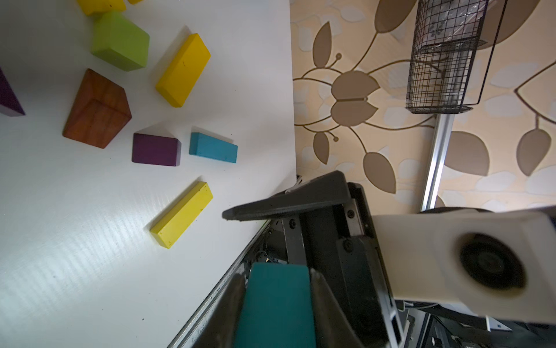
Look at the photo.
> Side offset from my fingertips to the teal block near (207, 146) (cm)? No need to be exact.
My estimate is 10 cm left.
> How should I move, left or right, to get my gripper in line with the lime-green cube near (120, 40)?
Left, that's it.
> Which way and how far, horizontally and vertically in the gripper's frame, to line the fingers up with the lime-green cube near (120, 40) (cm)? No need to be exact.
The gripper should go 13 cm left and 11 cm up.
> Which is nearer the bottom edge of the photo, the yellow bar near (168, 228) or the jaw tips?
The jaw tips are closer to the bottom edge than the yellow bar near (168, 228).
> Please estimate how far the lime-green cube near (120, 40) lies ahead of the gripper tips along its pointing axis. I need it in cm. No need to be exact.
Around 13 cm forward.
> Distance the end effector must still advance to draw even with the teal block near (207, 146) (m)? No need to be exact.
I'd say 0.20 m.
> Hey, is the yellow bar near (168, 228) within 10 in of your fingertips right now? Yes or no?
yes
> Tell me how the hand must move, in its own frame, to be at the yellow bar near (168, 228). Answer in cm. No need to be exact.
The TCP reaches the yellow bar near (168, 228) after a tool-frame translation of 13 cm left, 7 cm down and 12 cm forward.
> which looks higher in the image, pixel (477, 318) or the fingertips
The fingertips are higher in the image.
